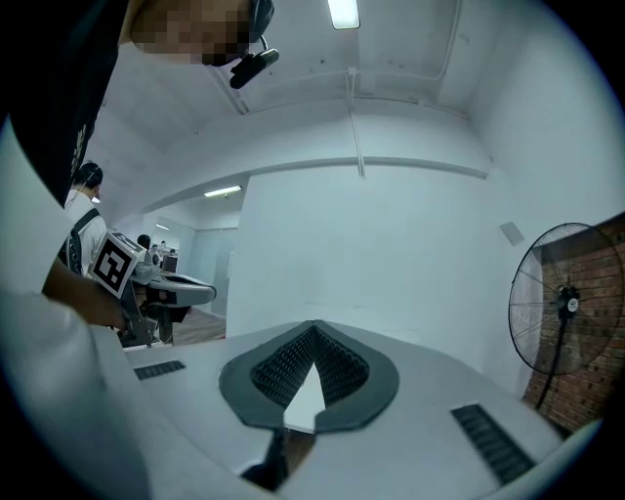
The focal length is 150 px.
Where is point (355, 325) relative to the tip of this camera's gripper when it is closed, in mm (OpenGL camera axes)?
(273, -443, -753)

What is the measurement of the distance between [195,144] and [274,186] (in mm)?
2320

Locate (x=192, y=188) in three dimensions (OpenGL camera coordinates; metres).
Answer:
(-1.628, 0.796, -1.566)

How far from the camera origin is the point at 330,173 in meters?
1.165

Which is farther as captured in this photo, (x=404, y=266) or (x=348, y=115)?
(x=348, y=115)

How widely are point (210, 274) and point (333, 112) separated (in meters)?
4.458

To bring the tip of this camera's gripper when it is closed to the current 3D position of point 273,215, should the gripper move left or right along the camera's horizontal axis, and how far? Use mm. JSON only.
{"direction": "left", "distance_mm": 326}

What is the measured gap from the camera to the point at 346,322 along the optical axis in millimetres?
877

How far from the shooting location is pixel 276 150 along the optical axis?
130.2 cm

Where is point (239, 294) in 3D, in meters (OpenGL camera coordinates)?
(-0.595, -0.370, -1.074)

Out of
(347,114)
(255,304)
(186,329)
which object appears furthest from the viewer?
(186,329)

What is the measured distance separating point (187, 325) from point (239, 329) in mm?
2681

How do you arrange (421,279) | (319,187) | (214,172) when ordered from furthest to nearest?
(214,172)
(319,187)
(421,279)

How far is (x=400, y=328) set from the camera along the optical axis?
2.600 ft

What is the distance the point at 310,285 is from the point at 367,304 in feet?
1.305

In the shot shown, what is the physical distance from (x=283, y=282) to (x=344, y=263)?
0.447 m

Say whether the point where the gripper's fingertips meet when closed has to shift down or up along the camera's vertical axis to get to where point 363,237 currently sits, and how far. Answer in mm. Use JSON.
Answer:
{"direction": "up", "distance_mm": 125}

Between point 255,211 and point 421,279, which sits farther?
point 255,211

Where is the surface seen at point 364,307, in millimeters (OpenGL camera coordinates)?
(322, -377, -878)

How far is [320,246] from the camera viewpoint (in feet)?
3.384

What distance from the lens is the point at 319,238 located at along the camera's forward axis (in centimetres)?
104.7

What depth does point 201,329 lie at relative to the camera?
7.671 ft

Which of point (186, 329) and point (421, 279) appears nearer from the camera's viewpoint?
point (421, 279)

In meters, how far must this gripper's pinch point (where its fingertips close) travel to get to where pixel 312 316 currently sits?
0.914

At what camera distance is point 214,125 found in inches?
74.86

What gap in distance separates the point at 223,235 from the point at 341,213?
3.835m

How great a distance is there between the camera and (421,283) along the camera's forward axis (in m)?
0.832
